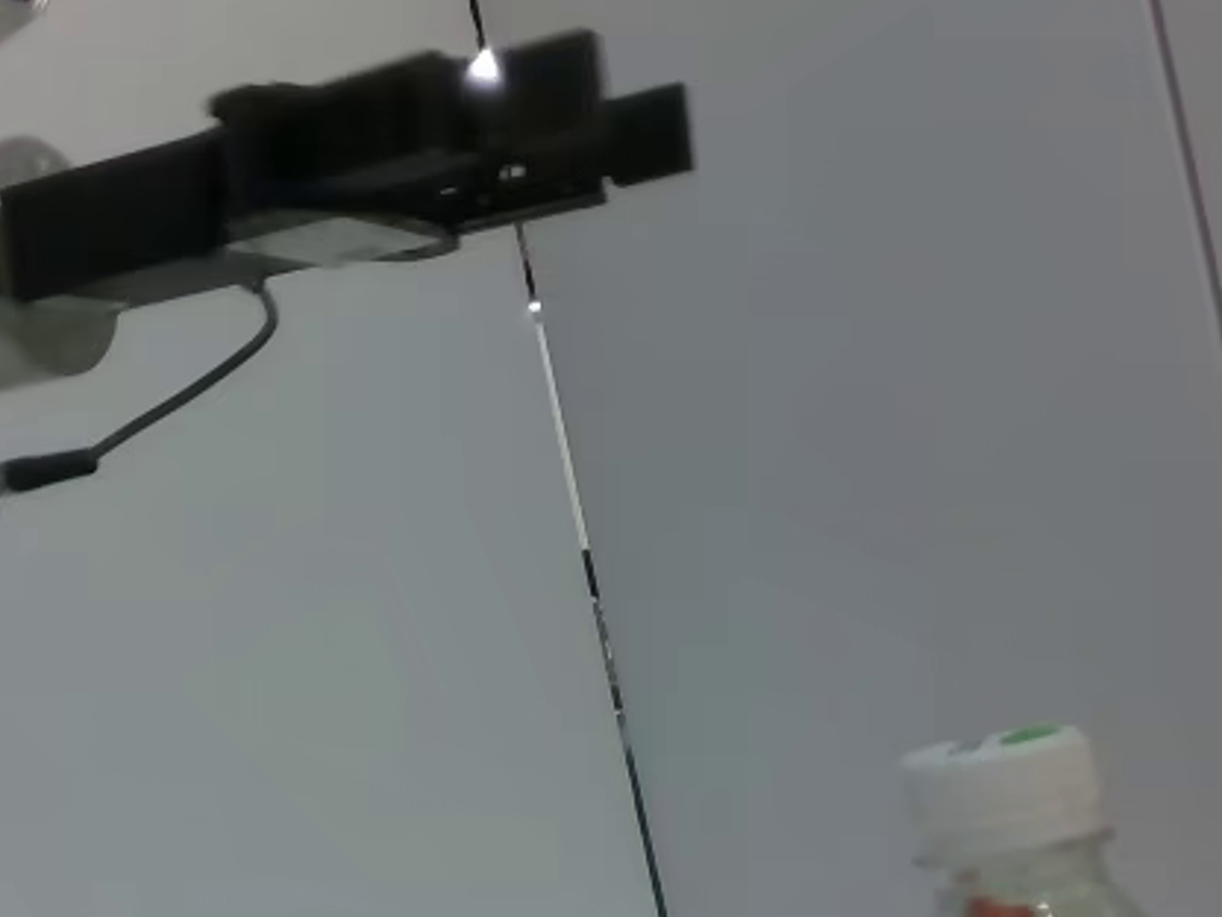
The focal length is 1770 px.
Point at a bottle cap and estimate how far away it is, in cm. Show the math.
Position in the image: (1020, 792)
Endpoints: (993, 737), (1016, 850)
Apparent size = √((1016 - 993)² + (850 - 737)²) = 115 px
True size ≈ 1.9 cm
Depth = focal length · true size / apparent size = 1770 · 1.9 / 115 = 29.2 cm
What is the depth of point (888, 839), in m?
0.801
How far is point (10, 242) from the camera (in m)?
0.420
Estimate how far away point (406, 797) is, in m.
0.924
